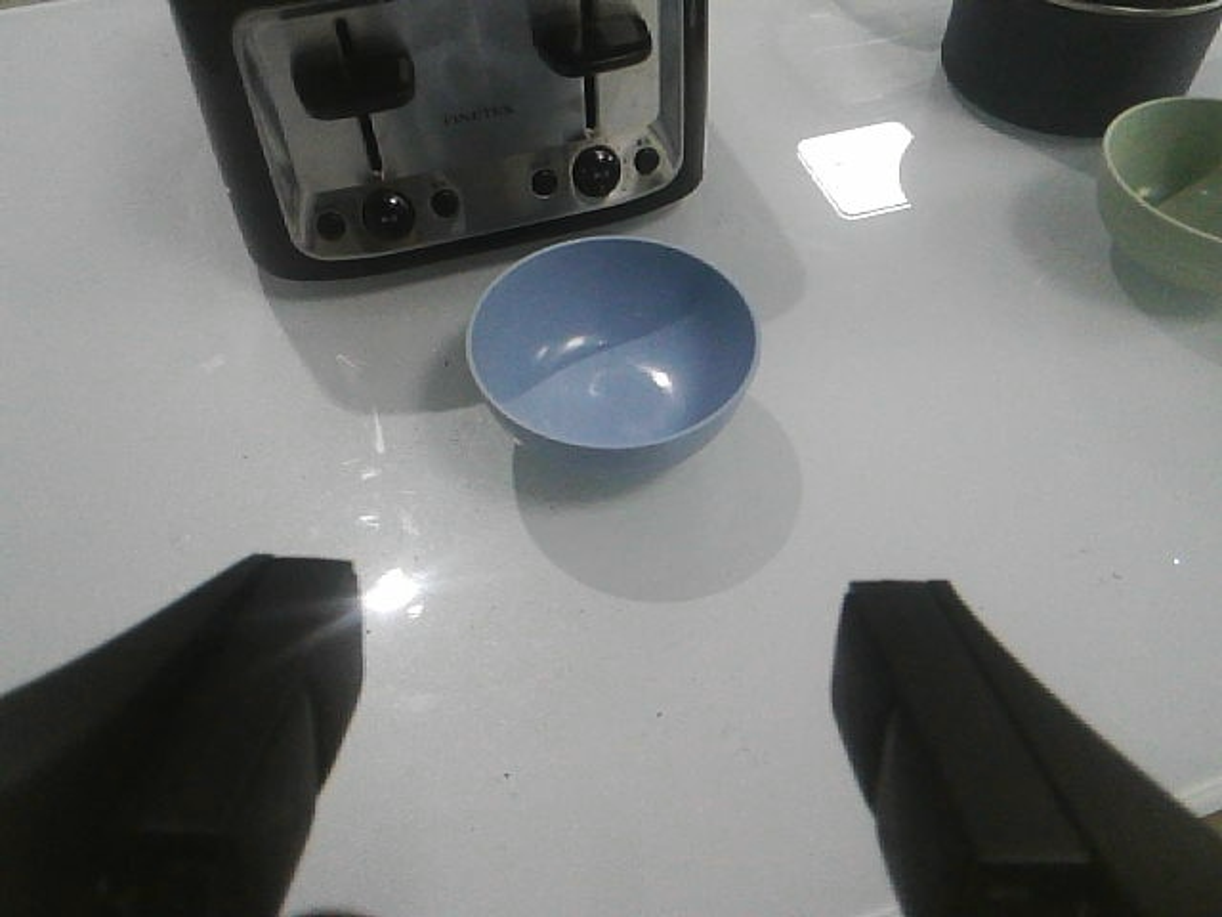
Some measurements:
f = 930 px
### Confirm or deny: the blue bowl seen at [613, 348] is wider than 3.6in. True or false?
True.

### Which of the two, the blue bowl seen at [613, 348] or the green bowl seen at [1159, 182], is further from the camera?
The green bowl, it's more distant.

